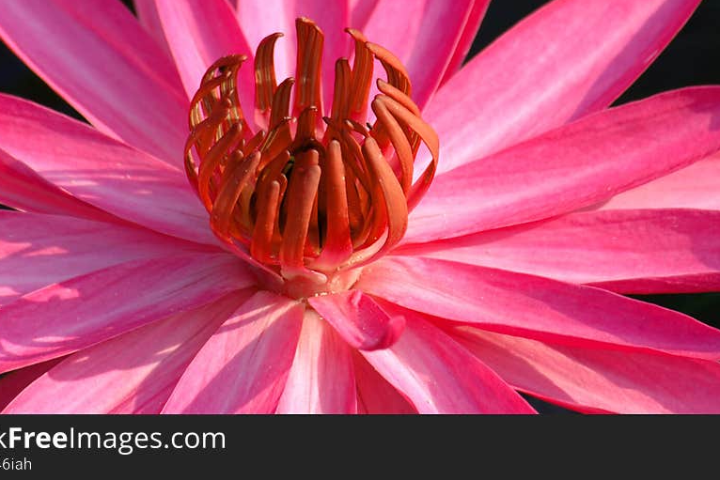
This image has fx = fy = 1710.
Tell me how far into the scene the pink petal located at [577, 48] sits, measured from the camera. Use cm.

32.4 centimetres

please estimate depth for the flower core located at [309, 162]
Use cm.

28.7 centimetres

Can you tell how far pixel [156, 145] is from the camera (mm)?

325 millimetres

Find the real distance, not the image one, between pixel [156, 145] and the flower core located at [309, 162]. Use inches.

1.9 inches

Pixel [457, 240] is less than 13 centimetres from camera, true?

Nope

